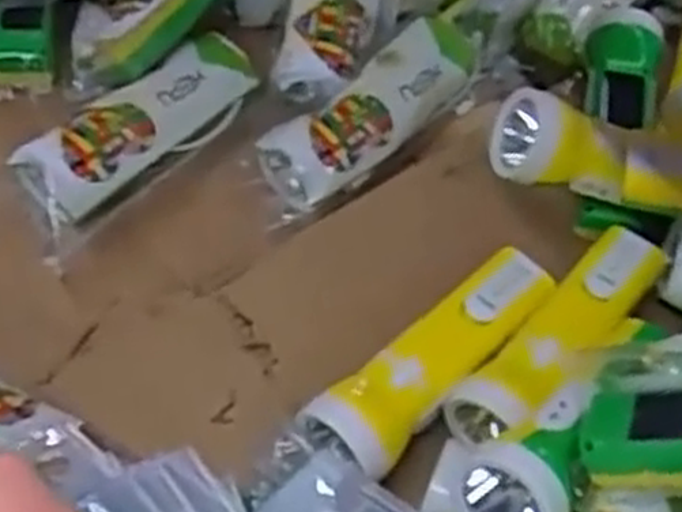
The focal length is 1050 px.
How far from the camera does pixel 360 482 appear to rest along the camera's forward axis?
514mm

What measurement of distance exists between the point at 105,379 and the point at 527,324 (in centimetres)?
23.2

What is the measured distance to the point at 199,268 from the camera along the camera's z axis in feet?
2.16

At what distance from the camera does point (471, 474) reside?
18.66 inches

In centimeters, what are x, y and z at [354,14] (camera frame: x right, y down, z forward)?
(0.9, -15.8, 68.3)

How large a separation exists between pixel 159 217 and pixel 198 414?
134mm

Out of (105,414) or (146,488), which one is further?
(105,414)

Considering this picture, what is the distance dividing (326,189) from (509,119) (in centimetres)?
12.2

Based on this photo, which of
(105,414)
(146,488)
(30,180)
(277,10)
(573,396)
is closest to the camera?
(146,488)

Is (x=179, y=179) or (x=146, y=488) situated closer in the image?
(x=146, y=488)

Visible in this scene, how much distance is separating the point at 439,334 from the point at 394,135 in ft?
0.49

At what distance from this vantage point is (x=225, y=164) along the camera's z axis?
674 mm

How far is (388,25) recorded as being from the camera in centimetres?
71.5

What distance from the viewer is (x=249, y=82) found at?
0.70m

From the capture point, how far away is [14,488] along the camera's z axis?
306mm

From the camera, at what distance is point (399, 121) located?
0.66 metres

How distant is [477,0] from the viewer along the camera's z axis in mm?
719

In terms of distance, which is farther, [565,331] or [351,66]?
[351,66]

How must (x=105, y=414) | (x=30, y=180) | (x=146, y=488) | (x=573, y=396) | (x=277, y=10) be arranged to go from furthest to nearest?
(x=277, y=10) > (x=30, y=180) > (x=105, y=414) > (x=573, y=396) > (x=146, y=488)

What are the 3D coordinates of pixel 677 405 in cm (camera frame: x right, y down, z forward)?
(14.9, 6.6, 45.8)

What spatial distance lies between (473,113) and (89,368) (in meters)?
0.30

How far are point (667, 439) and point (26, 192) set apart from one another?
1.303ft

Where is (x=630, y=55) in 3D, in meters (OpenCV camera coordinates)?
(0.187, -0.129, 0.660)
